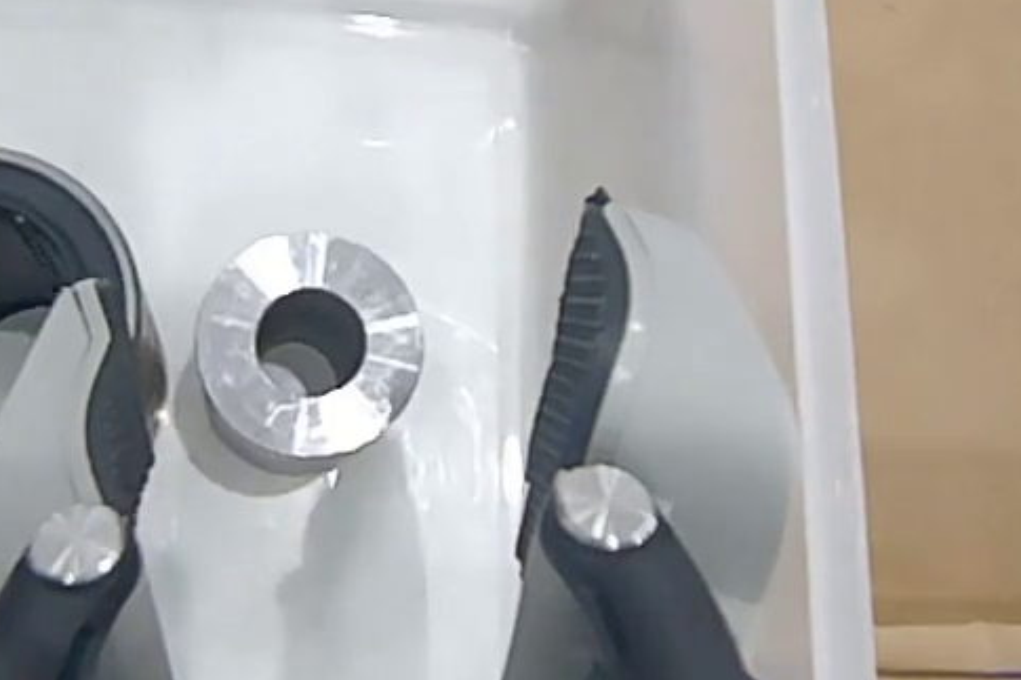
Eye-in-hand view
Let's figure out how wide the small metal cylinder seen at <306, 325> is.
~4.0 centimeters
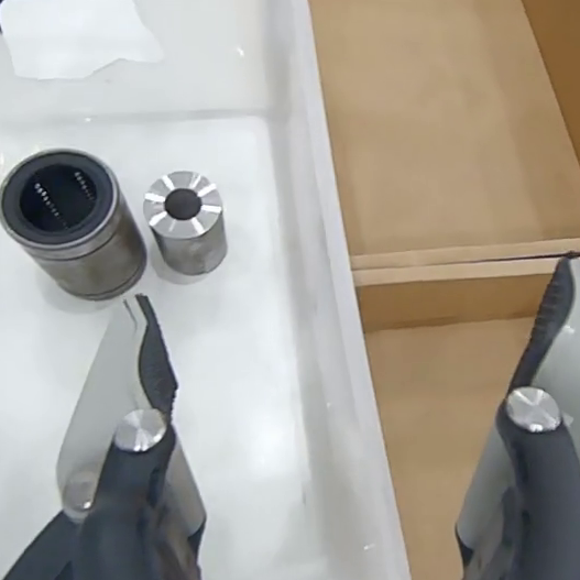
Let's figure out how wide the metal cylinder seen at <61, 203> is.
~4.9 centimeters
